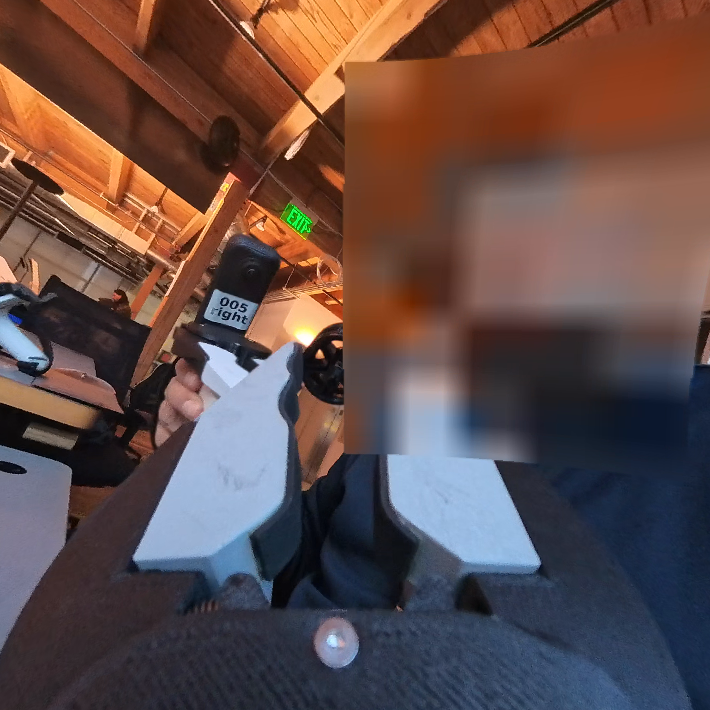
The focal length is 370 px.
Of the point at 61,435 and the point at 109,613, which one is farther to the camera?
the point at 61,435

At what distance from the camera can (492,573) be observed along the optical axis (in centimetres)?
6.0

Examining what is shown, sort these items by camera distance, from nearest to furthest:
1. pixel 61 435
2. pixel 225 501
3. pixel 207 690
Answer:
1. pixel 207 690
2. pixel 225 501
3. pixel 61 435

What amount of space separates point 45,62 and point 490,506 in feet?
15.02

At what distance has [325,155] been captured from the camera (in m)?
3.85

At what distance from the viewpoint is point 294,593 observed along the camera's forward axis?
342mm

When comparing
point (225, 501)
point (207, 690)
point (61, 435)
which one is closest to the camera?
point (207, 690)

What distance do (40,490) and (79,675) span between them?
0.46 metres

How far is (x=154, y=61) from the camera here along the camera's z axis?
11.094ft

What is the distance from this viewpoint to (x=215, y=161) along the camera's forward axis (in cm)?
376.9

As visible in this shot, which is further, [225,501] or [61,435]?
[61,435]

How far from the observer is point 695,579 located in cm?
20.3

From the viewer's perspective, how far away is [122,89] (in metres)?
3.38

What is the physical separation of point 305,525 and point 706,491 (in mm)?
333

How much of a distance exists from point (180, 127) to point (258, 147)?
2.394ft

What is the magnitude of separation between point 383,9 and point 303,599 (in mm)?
3171

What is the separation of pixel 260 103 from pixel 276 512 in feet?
14.28

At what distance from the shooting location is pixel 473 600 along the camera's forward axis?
0.06 meters

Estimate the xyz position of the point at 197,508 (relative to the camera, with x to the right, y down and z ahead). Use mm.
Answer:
(-31, 30, 68)

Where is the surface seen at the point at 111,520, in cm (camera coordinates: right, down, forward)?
(-4.6, 3.1, 6.6)

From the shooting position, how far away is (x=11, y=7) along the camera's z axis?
2.92m

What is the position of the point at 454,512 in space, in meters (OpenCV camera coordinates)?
(0.019, 0.031, 0.070)
